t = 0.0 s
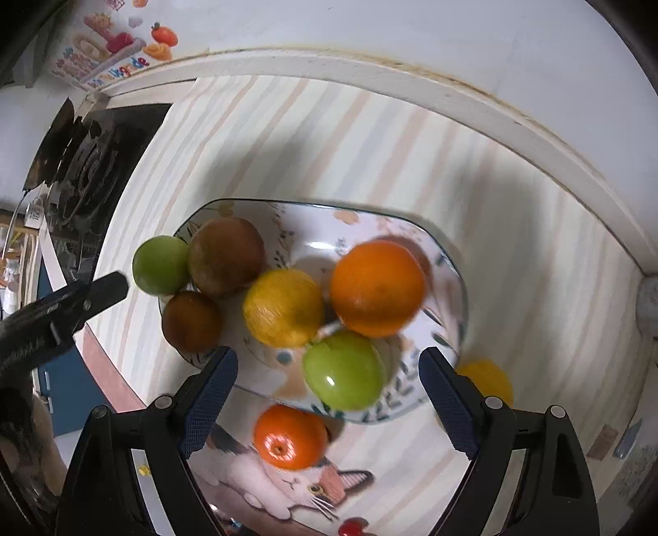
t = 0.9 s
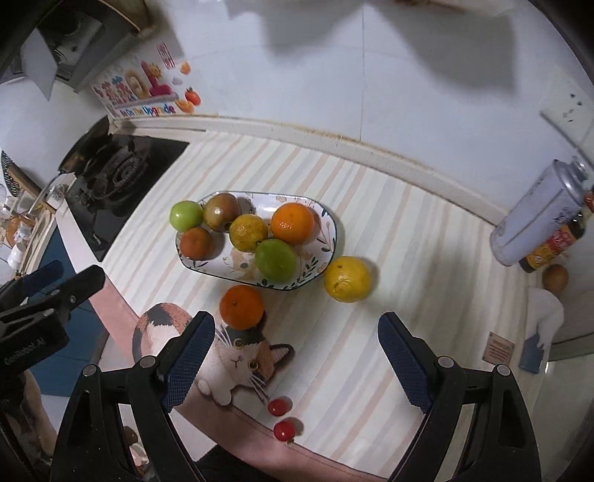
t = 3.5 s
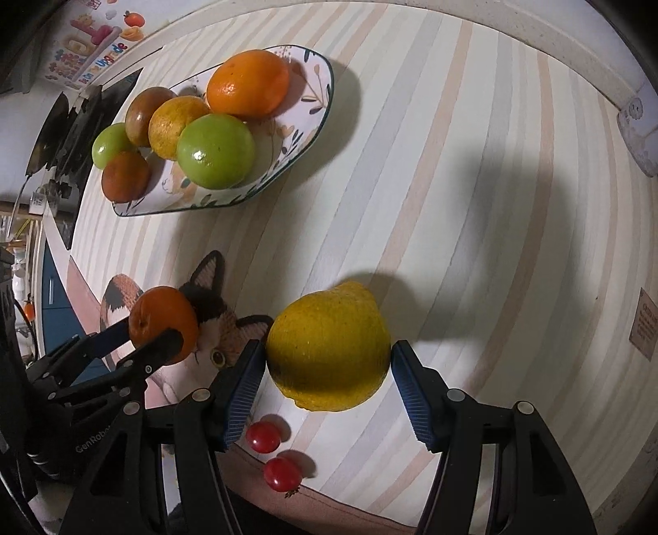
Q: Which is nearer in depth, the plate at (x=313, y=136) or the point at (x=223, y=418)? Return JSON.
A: {"estimate": "point at (x=223, y=418)"}
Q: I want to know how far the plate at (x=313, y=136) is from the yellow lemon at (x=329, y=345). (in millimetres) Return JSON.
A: {"estimate_mm": 117}
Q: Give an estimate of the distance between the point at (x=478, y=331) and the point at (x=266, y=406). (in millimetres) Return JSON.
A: {"estimate_mm": 158}
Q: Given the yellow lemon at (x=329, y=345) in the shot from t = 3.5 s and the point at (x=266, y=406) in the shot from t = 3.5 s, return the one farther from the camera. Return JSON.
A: {"estimate": "point at (x=266, y=406) in the shot from t = 3.5 s"}
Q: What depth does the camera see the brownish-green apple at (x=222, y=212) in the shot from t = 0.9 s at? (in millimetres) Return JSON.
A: {"estimate_mm": 340}
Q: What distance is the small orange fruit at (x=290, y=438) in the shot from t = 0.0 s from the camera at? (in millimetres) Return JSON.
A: {"estimate_mm": 165}
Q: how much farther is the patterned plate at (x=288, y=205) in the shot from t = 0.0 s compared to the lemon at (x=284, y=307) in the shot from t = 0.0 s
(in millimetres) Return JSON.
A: {"estimate_mm": 40}
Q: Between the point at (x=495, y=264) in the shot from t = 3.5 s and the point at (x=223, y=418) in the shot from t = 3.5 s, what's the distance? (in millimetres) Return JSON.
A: {"estimate_mm": 160}
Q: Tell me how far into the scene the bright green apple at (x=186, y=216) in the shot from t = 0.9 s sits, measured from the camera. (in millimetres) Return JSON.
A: {"estimate_mm": 345}
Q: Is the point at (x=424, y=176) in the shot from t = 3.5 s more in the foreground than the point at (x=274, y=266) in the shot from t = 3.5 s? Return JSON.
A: {"estimate": true}
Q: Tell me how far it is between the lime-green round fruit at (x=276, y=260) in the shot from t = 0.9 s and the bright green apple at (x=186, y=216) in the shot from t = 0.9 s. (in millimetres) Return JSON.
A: {"estimate_mm": 173}
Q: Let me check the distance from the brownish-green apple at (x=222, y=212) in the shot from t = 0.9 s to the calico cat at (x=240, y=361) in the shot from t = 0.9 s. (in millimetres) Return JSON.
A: {"estimate_mm": 227}
